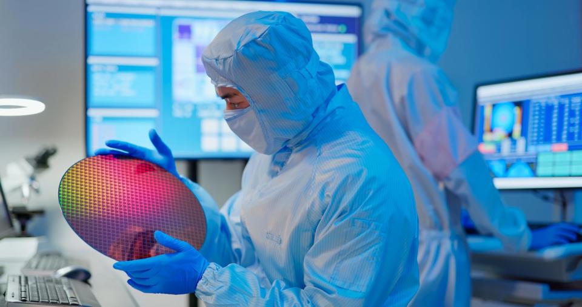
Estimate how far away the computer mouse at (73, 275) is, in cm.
156.3
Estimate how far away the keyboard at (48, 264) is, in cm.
181.5
